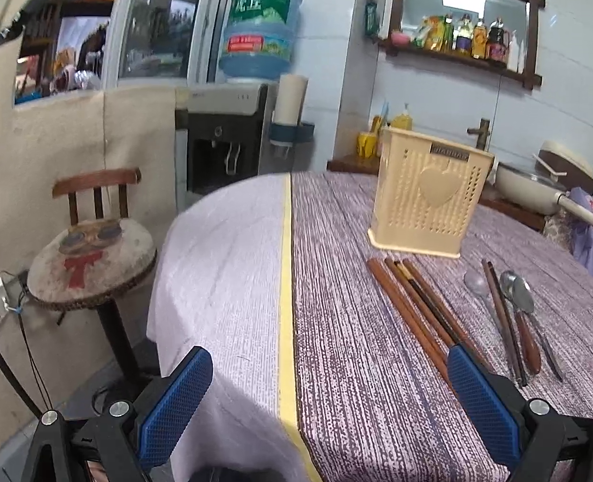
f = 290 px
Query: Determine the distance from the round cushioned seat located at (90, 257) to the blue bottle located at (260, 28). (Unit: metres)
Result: 0.83m.
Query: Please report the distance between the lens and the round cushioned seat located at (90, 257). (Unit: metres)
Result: 0.48m.
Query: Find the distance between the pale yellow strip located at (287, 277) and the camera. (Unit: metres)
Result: 0.29m.
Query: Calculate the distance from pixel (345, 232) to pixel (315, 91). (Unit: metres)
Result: 0.80m.
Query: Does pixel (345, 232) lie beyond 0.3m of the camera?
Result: Yes.
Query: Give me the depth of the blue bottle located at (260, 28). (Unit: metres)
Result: 0.78m.
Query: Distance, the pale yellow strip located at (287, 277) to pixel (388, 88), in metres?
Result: 1.27m.
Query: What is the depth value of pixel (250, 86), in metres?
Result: 0.80m.
